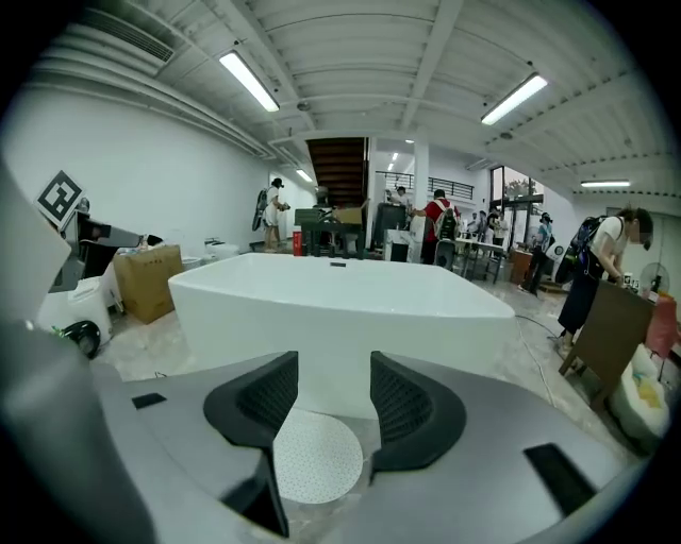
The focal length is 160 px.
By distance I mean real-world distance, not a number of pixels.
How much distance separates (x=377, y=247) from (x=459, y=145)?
2.64m

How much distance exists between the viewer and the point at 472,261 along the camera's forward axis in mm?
2582

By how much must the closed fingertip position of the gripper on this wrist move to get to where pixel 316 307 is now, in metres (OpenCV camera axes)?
(-0.056, 0.043, 0.320)

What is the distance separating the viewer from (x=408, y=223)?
282.7 centimetres

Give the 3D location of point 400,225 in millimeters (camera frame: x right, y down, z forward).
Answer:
(1119, -855, 2807)

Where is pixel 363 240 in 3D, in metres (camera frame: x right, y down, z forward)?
(0.387, -0.518, 2.606)

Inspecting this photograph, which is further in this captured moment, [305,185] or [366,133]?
[305,185]

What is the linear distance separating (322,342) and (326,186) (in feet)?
14.06

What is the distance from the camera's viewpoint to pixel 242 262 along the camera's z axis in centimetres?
101.5

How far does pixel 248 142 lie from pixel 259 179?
1.05 m

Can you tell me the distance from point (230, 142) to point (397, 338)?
3.85m

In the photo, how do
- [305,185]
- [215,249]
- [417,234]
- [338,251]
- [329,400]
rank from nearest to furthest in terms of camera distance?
[329,400]
[215,249]
[417,234]
[338,251]
[305,185]

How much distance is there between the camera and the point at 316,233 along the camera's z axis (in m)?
2.82

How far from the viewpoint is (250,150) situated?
103.32 inches

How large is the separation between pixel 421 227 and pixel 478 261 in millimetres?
1438

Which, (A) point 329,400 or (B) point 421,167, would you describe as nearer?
(A) point 329,400

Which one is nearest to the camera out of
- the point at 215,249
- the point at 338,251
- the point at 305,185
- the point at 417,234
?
the point at 215,249

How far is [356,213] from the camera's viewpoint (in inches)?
105.96

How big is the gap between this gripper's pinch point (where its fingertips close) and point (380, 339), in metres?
0.37

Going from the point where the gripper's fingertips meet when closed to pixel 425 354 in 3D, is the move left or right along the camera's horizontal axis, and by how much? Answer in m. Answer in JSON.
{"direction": "right", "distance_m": 0.264}

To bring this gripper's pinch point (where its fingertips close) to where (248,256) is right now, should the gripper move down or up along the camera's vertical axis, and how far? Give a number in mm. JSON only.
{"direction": "up", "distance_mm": 169}

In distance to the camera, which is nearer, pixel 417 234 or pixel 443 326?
pixel 443 326

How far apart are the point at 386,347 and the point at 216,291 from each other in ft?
1.87

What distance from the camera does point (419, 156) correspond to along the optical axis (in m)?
2.33

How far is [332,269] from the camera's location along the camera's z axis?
101.5 cm

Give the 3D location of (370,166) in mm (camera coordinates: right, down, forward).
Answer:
(576, -1975, 2662)

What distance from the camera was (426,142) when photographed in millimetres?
2237
